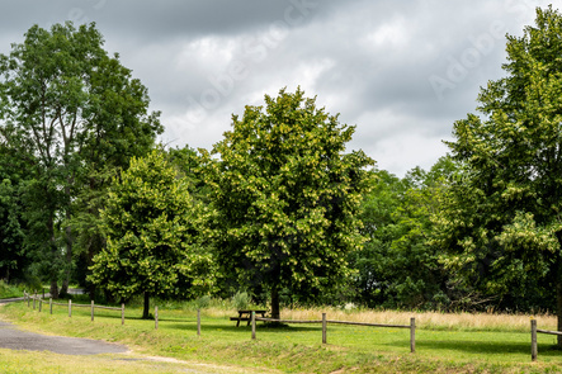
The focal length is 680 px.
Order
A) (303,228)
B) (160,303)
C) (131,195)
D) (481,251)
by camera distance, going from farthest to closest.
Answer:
1. (160,303)
2. (131,195)
3. (303,228)
4. (481,251)

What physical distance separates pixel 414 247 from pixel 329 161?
1123 inches

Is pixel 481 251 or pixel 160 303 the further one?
pixel 160 303

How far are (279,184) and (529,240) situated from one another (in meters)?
13.5

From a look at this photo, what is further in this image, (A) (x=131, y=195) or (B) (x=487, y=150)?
(A) (x=131, y=195)

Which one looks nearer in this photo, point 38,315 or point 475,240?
point 475,240

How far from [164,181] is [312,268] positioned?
40.4ft

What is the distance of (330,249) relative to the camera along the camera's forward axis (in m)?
34.6

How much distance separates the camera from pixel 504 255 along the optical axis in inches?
1023

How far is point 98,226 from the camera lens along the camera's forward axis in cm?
4538

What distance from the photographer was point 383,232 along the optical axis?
71.4 meters

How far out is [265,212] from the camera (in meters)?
33.7

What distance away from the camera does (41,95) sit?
2073 inches

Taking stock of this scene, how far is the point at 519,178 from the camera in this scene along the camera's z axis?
26.7 meters

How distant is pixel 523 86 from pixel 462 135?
11034 mm

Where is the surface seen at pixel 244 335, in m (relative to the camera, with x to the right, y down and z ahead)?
(-1.58, 6.38, 29.07)

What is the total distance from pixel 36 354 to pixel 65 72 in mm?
34737

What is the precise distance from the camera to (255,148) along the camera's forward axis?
36.9 m

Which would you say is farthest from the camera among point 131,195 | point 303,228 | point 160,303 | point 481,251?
point 160,303

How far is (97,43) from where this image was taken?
5708 cm

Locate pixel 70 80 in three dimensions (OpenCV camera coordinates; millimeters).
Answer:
(-16275, -8281, 52117)

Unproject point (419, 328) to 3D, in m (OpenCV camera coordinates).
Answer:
(6.37, 6.77, 33.33)

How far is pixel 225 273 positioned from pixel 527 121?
16050 millimetres
